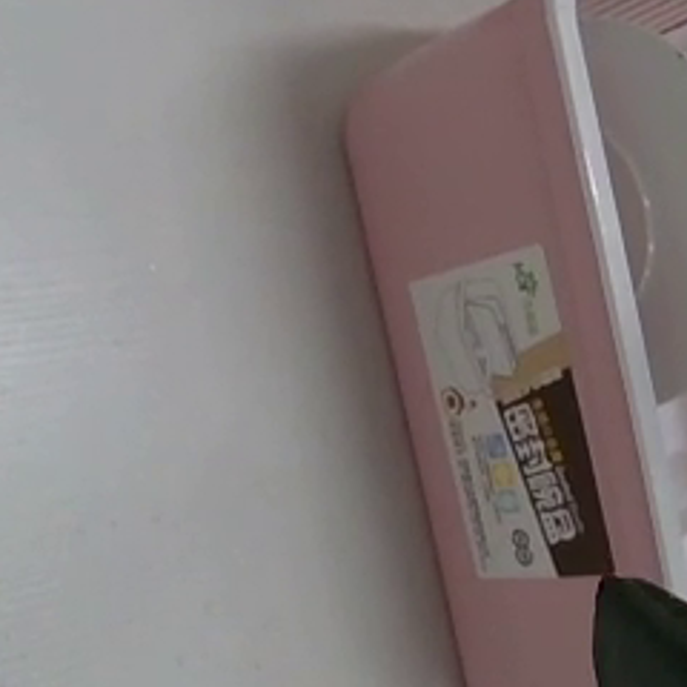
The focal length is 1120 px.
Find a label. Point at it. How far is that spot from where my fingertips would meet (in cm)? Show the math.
Where the fingertips would meet: at (253, 602), depth ≈ 14.9 cm
Label: at (496, 347), depth ≈ 51.3 cm
Ahead = object depth - fingertip depth = 51.3 - 14.9 = 36.4 cm
Right of the fingertips ≈ 9.7 cm
Down from the fingertips ≈ -7.7 cm
Total distance = sqrt(ahead^2 + right^2 + down^2) = sqrt(36.4^2 + 9.7^2 + (-7.7)^2) = 38.4 cm
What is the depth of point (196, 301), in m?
0.491
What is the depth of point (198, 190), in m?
0.498
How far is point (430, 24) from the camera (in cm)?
63.0
